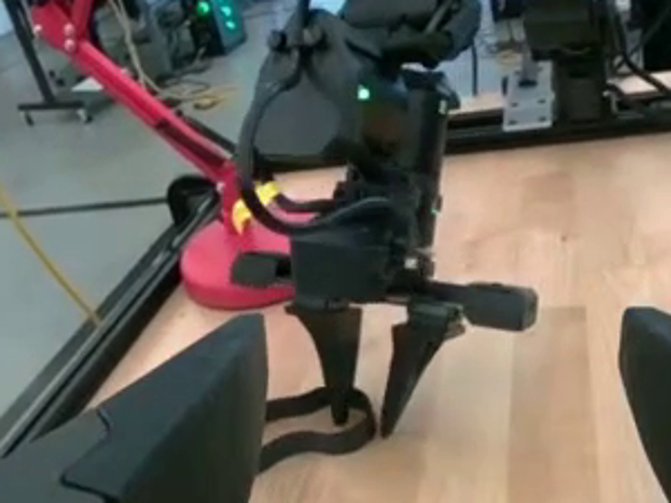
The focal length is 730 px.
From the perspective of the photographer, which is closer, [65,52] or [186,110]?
[65,52]

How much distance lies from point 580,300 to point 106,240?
8.312ft

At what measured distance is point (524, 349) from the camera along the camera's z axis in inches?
18.48

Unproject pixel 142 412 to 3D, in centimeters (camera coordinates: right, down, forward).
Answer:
(-1.9, 1.6, 7.5)

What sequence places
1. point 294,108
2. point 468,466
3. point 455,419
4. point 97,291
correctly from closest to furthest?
1. point 294,108
2. point 468,466
3. point 455,419
4. point 97,291

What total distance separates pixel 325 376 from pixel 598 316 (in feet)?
0.613

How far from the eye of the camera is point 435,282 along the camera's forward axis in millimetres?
415

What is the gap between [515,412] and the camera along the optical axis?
1.390 feet

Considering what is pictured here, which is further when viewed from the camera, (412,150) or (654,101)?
(654,101)

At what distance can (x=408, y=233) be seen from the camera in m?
0.390

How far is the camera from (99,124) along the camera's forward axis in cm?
409.9

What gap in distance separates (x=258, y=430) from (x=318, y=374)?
1.310 ft

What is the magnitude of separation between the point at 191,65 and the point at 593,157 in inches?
176.79

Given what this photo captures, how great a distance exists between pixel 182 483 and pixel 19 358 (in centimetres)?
227.7

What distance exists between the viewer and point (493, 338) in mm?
486

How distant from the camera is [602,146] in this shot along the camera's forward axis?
698mm

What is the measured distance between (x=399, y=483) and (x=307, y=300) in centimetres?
11.2

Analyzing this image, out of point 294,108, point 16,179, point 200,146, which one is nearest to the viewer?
point 294,108

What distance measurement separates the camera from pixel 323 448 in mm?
430

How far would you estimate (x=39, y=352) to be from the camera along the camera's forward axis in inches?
84.70

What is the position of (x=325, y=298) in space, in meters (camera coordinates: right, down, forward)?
(-0.005, 0.026, 0.417)

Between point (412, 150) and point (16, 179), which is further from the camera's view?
point (16, 179)

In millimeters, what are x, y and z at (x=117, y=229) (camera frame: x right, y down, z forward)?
(-846, -91, 2870)
